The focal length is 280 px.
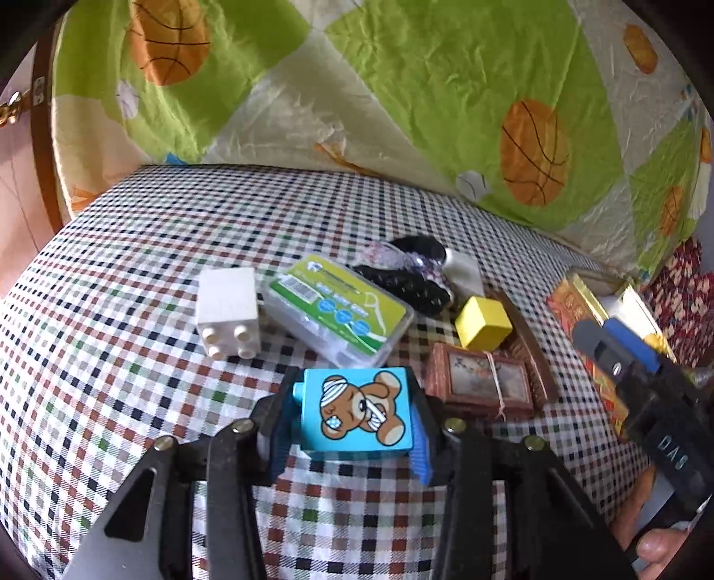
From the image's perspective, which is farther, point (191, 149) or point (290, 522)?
point (191, 149)

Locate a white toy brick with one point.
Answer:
[228,312]

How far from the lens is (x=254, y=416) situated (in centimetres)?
8.2

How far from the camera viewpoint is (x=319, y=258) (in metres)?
0.173

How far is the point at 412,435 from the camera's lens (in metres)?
0.086

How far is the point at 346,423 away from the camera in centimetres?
8.9

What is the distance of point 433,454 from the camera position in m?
0.068

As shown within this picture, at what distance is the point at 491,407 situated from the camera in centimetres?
13.2

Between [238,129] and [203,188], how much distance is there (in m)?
0.090

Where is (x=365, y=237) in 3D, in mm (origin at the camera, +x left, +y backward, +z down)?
(-15, -251, -64)

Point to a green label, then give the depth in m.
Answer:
(339,310), 0.147 m

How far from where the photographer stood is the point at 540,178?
0.993 feet

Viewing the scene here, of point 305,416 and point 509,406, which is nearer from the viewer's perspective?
point 305,416

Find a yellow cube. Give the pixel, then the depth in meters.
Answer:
(482, 322), 0.162 meters

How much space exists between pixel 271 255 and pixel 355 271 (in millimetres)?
71

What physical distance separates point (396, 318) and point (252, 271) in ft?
0.280

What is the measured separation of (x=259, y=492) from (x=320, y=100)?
0.372 metres

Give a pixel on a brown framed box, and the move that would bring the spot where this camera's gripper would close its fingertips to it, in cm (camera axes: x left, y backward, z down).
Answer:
(479, 379), offset (-7.7, -1.2, 0.9)

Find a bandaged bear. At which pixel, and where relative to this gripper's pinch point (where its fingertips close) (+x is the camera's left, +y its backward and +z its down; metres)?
(357, 411), offset (-0.003, 0.039, 0.003)

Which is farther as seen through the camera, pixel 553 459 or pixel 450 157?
pixel 450 157

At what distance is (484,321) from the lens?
16.1cm

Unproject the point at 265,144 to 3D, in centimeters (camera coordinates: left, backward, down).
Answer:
(10.7, -29.4, -20.5)
